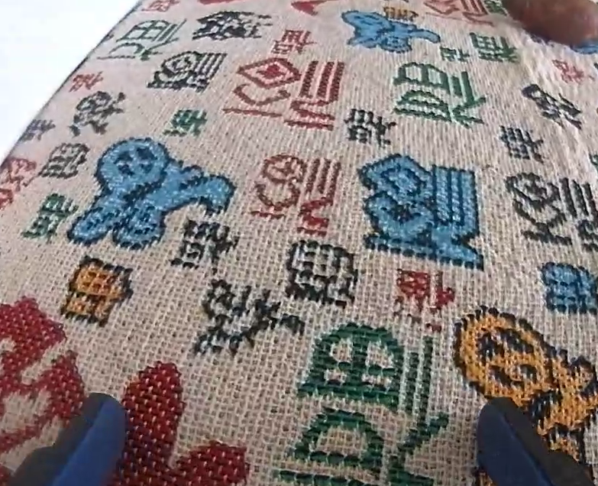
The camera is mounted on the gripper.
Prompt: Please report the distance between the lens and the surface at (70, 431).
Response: 9 centimeters

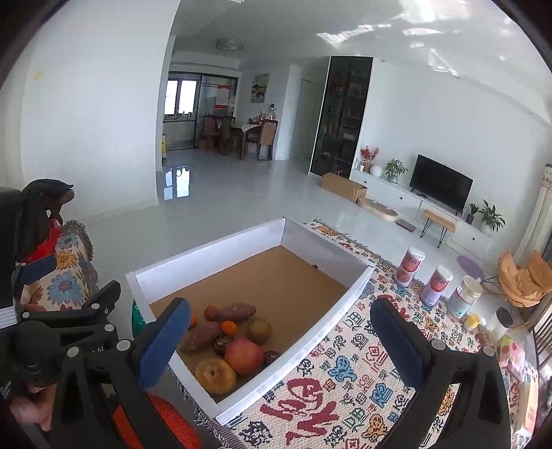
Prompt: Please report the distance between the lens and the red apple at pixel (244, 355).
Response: 30 centimeters

